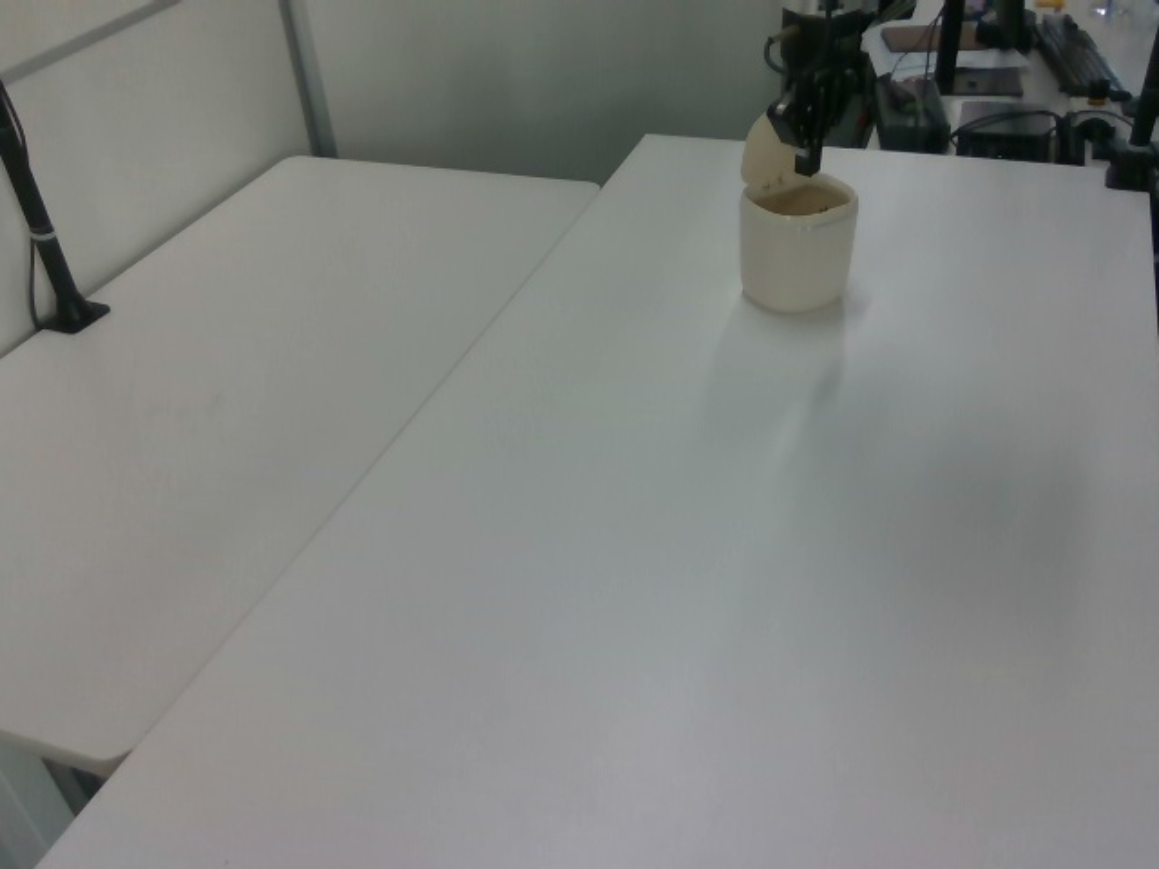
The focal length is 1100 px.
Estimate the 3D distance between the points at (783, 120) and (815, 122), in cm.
4.5
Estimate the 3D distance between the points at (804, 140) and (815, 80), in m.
0.060
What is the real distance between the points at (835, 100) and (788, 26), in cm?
10.3
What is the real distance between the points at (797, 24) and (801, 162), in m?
0.151
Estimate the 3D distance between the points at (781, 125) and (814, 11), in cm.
11.4
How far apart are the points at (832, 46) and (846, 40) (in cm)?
1.6
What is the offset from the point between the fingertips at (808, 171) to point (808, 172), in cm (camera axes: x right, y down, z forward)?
-0.2, 0.5, -1.2
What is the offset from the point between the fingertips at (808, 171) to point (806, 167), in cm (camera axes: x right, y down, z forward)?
-0.6, 0.1, -1.8
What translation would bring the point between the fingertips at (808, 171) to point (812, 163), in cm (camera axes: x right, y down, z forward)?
-0.1, -0.3, -2.1
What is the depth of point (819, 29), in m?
1.045
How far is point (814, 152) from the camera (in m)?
1.154
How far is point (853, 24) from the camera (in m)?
1.051
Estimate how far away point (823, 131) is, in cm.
114.9
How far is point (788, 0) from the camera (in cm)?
104.0
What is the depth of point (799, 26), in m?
1.058
